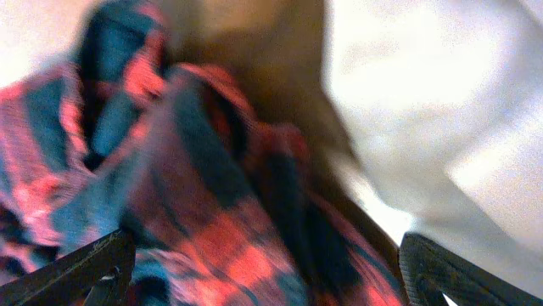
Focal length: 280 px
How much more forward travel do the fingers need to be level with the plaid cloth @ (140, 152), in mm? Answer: 10
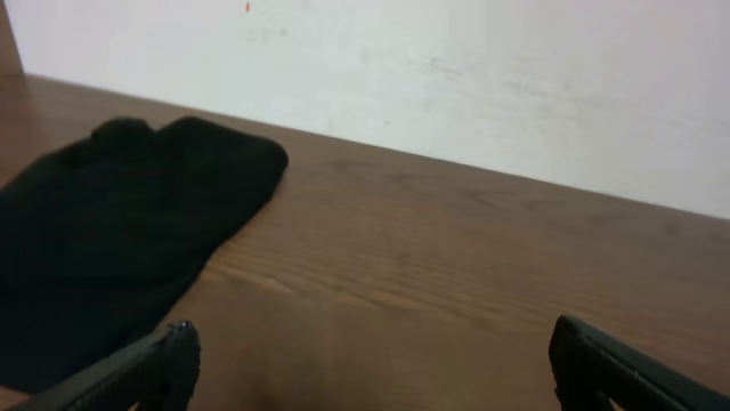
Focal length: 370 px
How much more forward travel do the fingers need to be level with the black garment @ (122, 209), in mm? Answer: 200
